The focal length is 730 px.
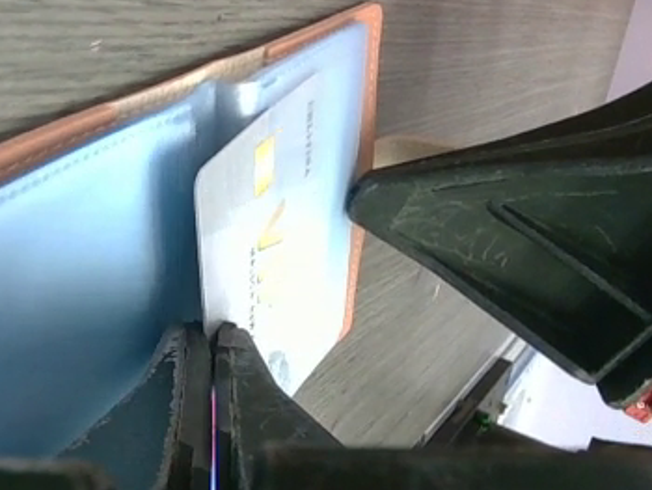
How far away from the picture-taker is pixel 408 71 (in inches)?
9.09

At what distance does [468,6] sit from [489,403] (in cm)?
30.6

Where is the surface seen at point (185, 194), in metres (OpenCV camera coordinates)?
(-0.026, -0.009, 0.135)

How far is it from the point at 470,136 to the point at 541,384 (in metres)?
0.490

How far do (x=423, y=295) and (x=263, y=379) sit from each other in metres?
0.216

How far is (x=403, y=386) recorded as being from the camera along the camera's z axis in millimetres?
337

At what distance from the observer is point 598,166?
0.597 ft

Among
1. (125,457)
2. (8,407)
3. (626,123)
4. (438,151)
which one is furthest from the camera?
(438,151)

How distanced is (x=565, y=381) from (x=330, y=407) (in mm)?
533

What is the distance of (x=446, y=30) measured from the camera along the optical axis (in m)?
0.249

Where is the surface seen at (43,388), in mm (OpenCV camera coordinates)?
(-45, 23, 112)

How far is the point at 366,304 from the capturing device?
0.260 meters

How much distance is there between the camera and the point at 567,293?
0.205 metres

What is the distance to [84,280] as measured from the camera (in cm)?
11.5

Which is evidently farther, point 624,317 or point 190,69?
point 624,317

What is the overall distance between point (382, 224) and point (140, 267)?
0.087 meters

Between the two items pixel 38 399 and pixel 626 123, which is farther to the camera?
pixel 626 123

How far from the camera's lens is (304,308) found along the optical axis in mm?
192

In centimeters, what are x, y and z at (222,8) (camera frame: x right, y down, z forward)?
(-2.0, -4.5, 13.8)

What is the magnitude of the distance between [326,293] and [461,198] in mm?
44

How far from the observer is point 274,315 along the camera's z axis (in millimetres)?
174

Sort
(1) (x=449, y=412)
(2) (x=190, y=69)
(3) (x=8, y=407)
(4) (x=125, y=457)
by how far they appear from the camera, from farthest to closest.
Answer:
(1) (x=449, y=412) > (2) (x=190, y=69) > (3) (x=8, y=407) > (4) (x=125, y=457)

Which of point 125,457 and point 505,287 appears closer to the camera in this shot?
point 125,457
